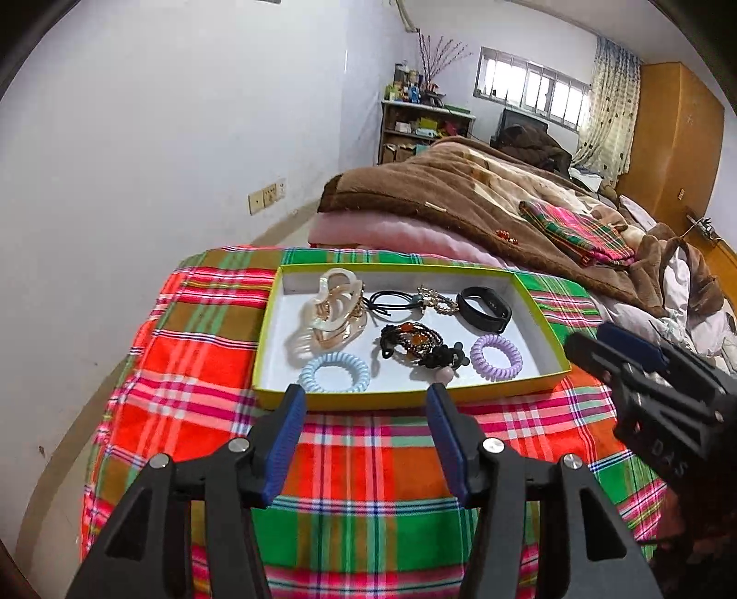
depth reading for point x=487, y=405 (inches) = 8.6
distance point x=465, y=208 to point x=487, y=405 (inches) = 17.4
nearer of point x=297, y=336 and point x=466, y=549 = point x=466, y=549
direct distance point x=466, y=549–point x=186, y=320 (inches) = 12.8
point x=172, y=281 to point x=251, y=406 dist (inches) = 8.6
